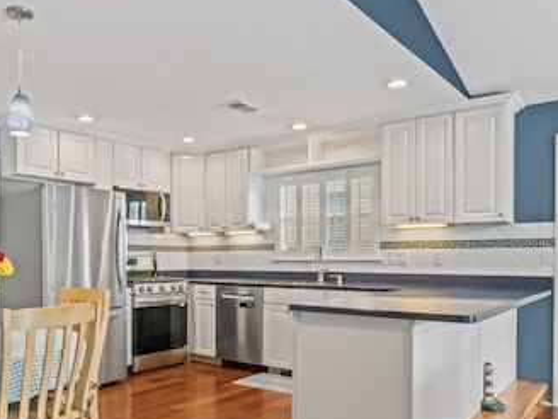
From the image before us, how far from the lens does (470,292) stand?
3926 mm

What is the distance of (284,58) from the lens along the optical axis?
3376 millimetres

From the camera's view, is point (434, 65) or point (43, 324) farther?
point (434, 65)

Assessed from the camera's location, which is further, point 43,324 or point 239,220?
point 239,220

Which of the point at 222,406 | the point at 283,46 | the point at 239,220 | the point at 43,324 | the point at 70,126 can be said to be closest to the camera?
the point at 43,324

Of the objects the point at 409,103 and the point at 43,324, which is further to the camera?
the point at 409,103

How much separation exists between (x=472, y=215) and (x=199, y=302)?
2.76 m

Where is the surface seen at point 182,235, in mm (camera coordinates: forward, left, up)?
(6491, 1190, -329)

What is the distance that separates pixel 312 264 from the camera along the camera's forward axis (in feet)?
18.5

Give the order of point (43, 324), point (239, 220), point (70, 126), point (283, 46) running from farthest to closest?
point (239, 220) > point (70, 126) > point (283, 46) > point (43, 324)

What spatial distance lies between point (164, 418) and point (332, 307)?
1769 mm

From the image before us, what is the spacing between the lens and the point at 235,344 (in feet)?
17.4

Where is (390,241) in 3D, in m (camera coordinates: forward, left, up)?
(5.17, -1.01, -0.31)

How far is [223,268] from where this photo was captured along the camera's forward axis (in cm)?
622

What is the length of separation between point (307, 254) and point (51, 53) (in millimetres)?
3340

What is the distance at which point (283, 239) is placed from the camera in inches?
230

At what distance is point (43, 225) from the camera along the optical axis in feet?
14.2

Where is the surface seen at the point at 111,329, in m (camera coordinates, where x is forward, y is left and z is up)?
(4.65, 1.52, -1.09)

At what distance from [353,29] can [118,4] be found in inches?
47.5

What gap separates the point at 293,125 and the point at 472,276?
2037 millimetres

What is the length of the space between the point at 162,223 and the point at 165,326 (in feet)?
3.88

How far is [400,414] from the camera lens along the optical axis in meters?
2.49

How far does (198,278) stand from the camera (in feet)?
20.7
